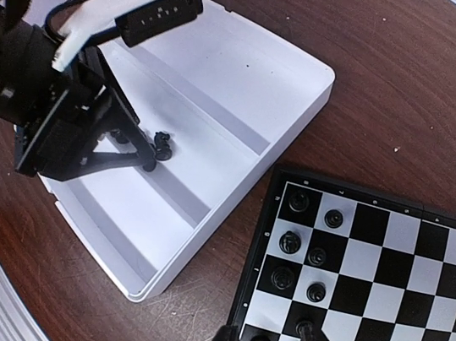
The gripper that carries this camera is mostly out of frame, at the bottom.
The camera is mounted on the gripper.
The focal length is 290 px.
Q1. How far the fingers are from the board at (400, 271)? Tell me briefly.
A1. Straight-line range from the fingertips to the board: 176 mm.

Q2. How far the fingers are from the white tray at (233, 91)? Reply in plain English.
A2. Straight-line range from the fingertips to the white tray at (233, 91): 247 mm.

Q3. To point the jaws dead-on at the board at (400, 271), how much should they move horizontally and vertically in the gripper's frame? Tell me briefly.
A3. Move 116 mm right and 70 mm down.

